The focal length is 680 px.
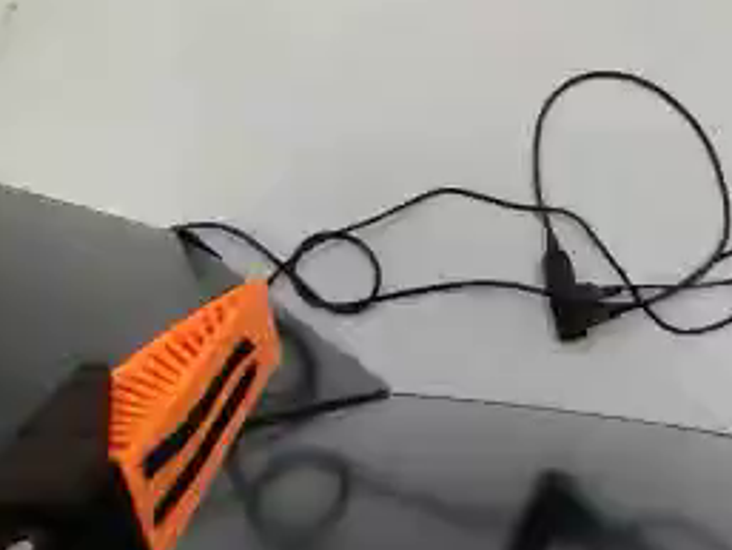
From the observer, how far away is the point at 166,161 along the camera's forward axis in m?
1.165

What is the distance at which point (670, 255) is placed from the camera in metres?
0.895

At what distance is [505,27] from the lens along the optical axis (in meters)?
1.009

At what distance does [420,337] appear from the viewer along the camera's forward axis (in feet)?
3.283

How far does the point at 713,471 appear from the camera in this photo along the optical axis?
0.548 meters

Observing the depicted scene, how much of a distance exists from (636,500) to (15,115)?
46.83 inches

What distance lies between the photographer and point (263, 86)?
112.8 centimetres

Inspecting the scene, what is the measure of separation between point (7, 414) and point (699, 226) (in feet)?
2.602

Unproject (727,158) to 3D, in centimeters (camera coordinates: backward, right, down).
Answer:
(-87.9, 51.1, -15.8)

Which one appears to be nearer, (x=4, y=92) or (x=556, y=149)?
(x=556, y=149)

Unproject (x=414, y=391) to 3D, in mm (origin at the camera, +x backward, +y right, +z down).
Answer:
(-994, 72, 158)

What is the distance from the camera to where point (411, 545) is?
0.993 feet

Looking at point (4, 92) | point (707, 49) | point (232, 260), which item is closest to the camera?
point (707, 49)

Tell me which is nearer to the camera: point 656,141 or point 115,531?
point 115,531

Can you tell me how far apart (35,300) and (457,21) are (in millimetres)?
707

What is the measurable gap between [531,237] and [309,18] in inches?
20.37

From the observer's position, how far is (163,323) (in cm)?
71.8

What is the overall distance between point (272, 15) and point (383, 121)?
27.4 centimetres

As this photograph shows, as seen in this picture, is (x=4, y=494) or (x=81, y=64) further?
(x=81, y=64)

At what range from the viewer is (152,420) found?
0.148 m

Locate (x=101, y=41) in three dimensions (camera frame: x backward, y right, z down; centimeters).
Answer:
(-123.4, -43.3, -39.6)

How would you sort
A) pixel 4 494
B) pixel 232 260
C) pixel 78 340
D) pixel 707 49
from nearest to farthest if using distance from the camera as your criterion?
pixel 4 494, pixel 78 340, pixel 707 49, pixel 232 260

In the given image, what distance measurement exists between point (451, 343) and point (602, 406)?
0.223 m
